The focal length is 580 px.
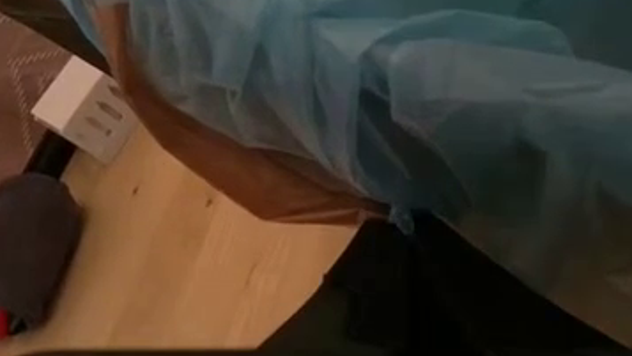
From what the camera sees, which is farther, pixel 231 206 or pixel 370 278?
pixel 231 206

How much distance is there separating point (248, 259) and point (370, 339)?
0.299m

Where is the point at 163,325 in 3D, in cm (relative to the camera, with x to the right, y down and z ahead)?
(-9.2, 8.9, 36.3)

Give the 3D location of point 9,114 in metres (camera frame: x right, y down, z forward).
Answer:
(-0.551, -0.117, 1.057)

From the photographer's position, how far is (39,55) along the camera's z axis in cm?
107.8

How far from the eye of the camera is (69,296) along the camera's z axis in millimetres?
411

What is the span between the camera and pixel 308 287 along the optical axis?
0.327 meters

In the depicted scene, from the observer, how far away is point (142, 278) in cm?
38.8

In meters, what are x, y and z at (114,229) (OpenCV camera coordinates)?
(-0.143, 0.036, 0.421)

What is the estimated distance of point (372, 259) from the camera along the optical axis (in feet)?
0.270

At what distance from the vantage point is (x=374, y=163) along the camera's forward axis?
9.0 cm

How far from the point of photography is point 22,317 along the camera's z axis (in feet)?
1.293

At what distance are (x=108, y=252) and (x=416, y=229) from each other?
0.360 metres

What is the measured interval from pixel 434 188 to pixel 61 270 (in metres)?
0.393

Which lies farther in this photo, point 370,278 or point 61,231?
point 61,231

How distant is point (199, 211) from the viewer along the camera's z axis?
15.36 inches

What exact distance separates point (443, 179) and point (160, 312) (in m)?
0.310

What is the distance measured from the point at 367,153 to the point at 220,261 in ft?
0.947

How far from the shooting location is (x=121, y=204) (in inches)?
16.86

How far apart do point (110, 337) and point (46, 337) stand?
5.8 centimetres
